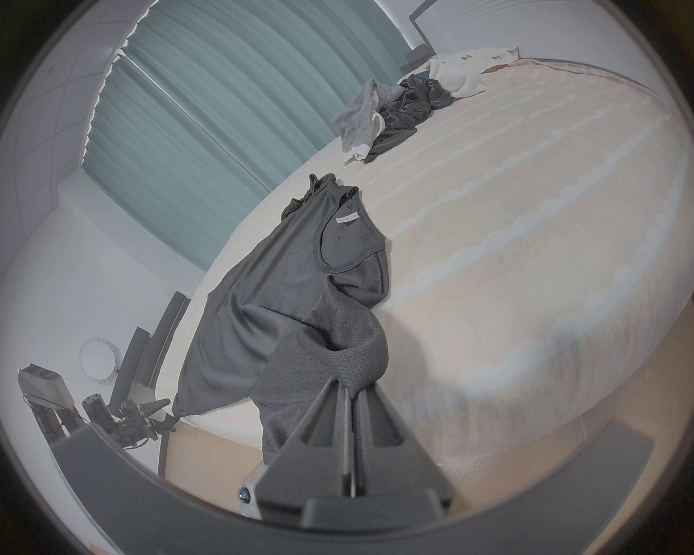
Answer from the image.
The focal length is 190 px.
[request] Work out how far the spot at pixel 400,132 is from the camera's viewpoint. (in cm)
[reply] 32.4 cm
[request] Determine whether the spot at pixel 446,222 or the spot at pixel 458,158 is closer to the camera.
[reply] the spot at pixel 446,222
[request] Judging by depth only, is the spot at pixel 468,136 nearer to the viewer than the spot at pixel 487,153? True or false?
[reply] false
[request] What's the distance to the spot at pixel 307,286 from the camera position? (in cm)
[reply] 23.3 cm
